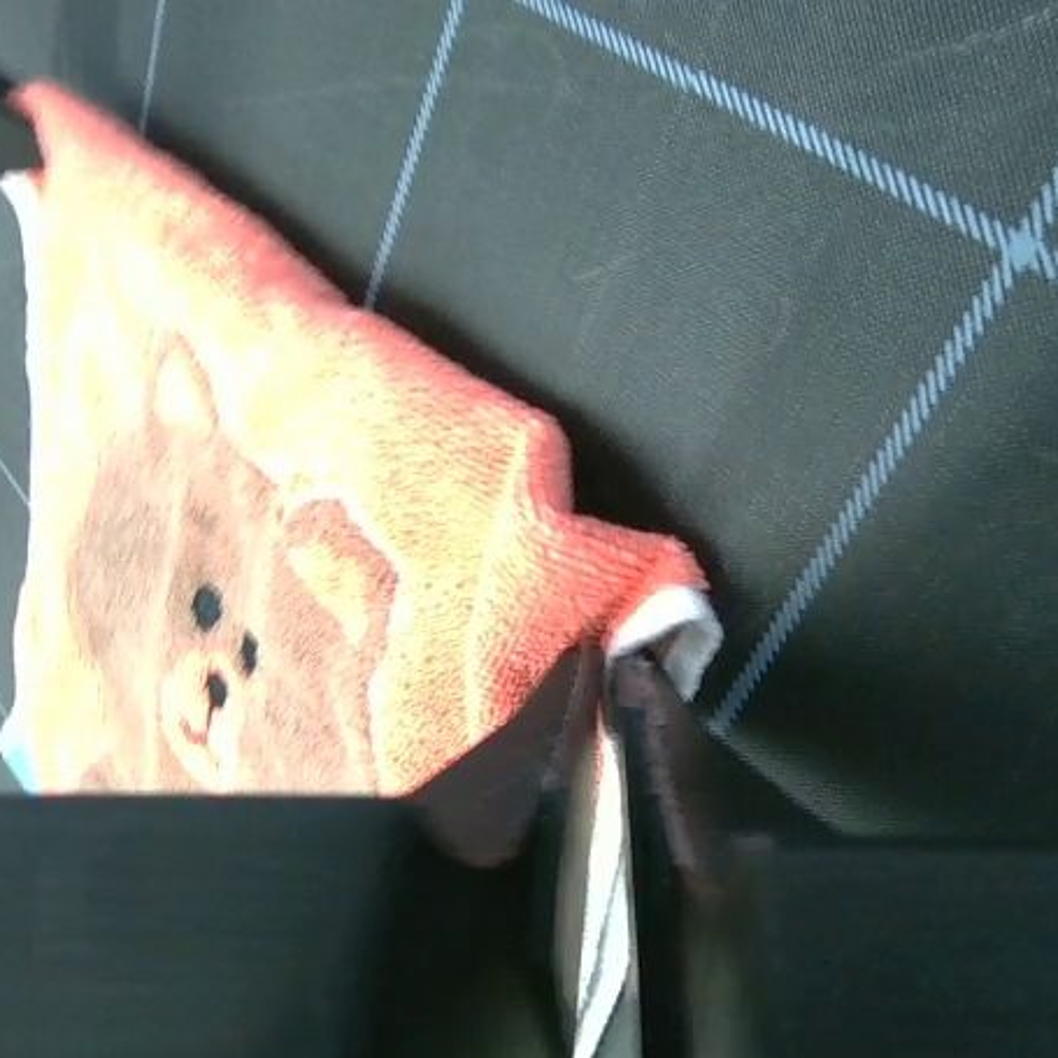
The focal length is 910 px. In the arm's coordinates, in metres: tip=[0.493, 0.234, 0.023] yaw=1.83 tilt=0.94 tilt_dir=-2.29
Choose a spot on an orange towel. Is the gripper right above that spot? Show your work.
Orange towel: pixel (317, 563)
Going straight down, the gripper lands at: (629, 659)
Gap right in the picture ≈ -0.073 m
Gap up in the picture ≈ 0.011 m
Picture right, in the arm's axes = (cos(yaw), sin(yaw)) = (cos(1.83), sin(1.83)) = (-0.256, 0.967)
Picture up, in the arm's axes = (-sin(yaw), cos(yaw)) = (-0.967, -0.256)
Move = gap right × picture right + gap up × picture up = -0.073 × (-0.256, 0.967) + 0.011 × (-0.967, -0.256) = (0.008, -0.073) m
Target = tip + move = (0.493, 0.234) + (0.008, -0.073) = (0.501, 0.161) m
Distance to move = √(0.008² + (-0.073)²) = 0.073 m
Lined up (within 0.02 m)? 0.073 ≥ 0.02, so no
